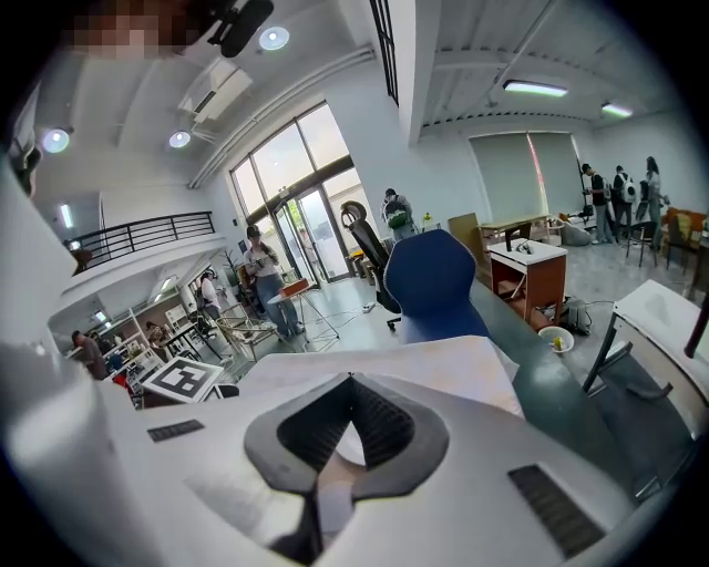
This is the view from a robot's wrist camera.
Looking at this photo, would you say the spot at pixel x=291, y=202 is nearer to the camera than the spot at pixel x=367, y=292?
1) Yes 2) No
Answer: 2)
distance camera the spot at pixel x=353, y=243
1) 3.81 m 2) 7.75 m
Answer: 1)
what is distance of the spot at pixel x=216, y=215 to the camera
1) 7.42 m 2) 4.03 m 3) 2.19 m
Answer: 2)
what depth is the spot at pixel x=377, y=228 at
1) 6.33 m 2) 3.41 m 3) 1.84 m
Answer: 2)
Estimate how far from the lens the spot at pixel x=321, y=275 is.
1) 4.24 m 2) 16.78 m 3) 33.39 m 4) 8.44 m
Answer: 1)
